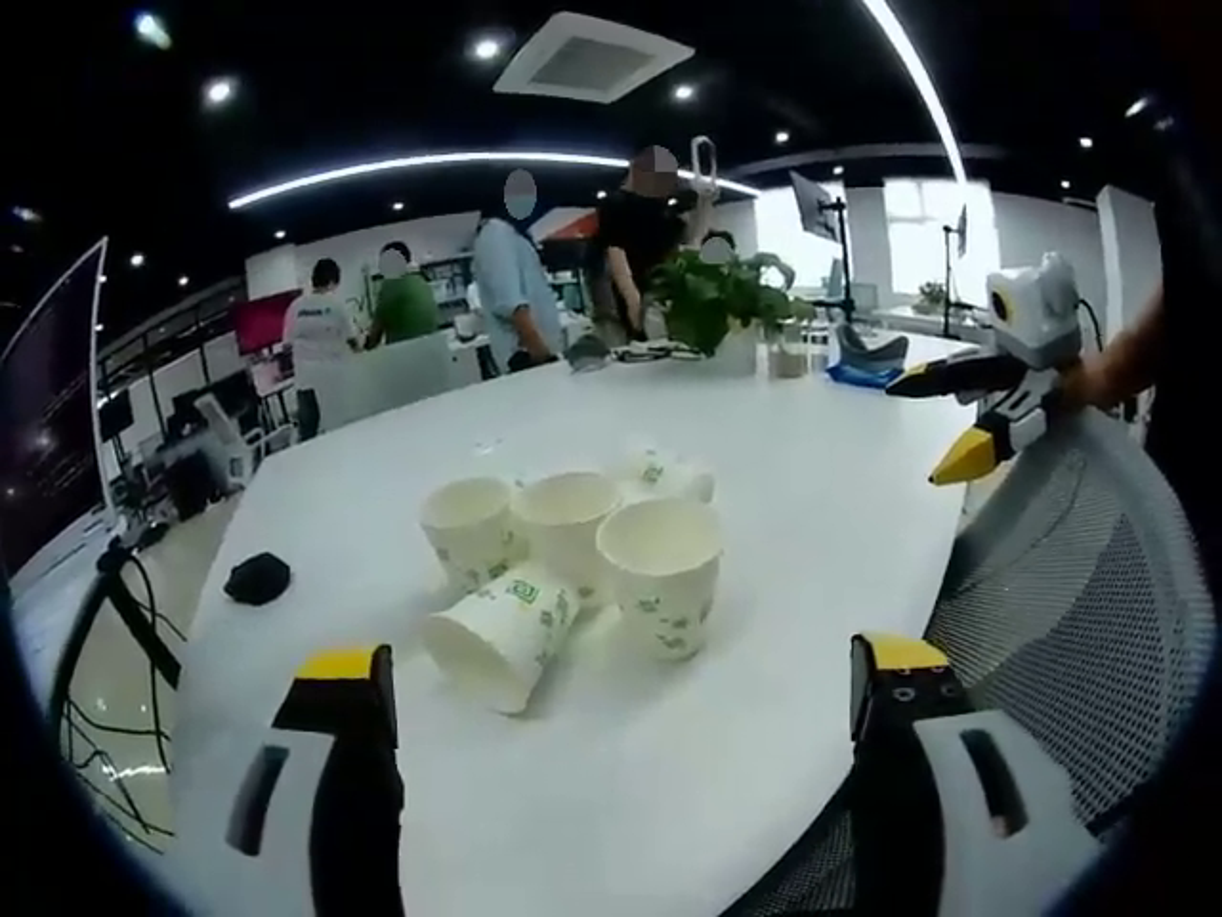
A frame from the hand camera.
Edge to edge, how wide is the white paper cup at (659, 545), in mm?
54 millimetres or so.
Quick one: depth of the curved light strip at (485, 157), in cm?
Looks like 305.7 centimetres.
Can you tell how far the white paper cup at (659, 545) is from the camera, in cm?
About 23.0 centimetres.
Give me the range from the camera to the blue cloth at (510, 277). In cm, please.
Its depth is about 140.6 centimetres.
